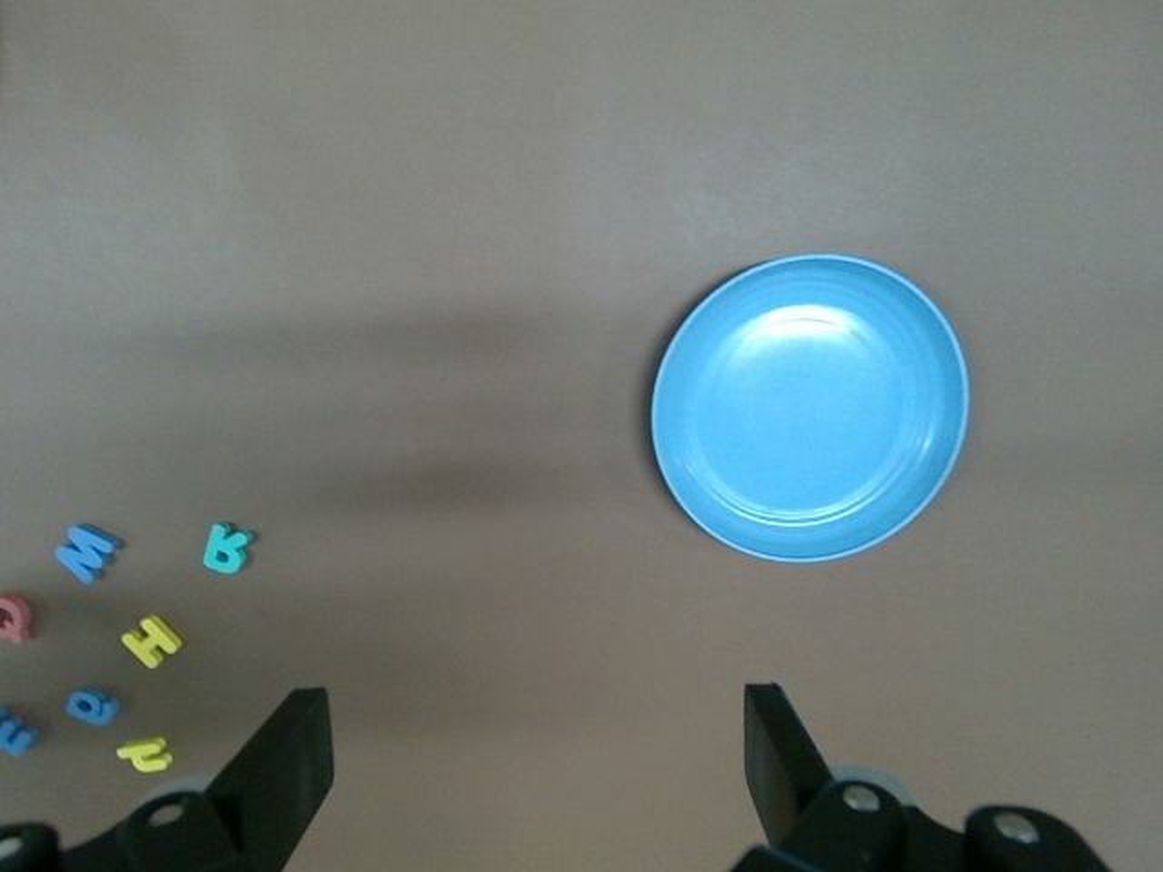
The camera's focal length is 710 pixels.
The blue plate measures 195 mm across.
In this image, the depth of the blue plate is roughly 460 mm.
